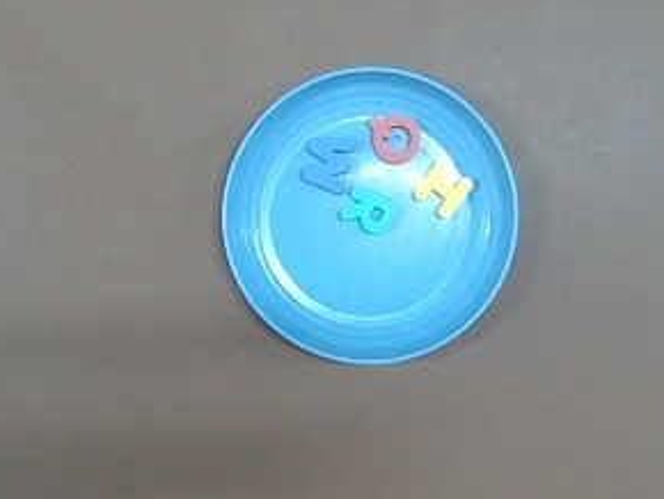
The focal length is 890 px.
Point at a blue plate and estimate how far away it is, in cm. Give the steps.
Position in the image: (372, 184)
Opposite edges: (223, 216), (518, 216)
Apparent size = 518 - 223 = 295 px
Physical size ≈ 19.8 cm
Distance from the camera = focal length * physical size / apparent size = 890 * 19.8 / 295 = 59.7 cm
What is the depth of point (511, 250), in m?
0.589
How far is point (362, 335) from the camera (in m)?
0.612
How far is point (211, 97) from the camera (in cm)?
61.5
